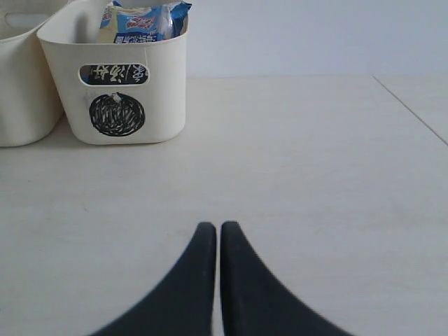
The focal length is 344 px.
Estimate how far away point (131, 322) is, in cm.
6.2
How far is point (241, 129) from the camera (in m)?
0.507
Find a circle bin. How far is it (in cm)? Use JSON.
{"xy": [164, 90], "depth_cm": 42.7}
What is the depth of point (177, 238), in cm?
33.9
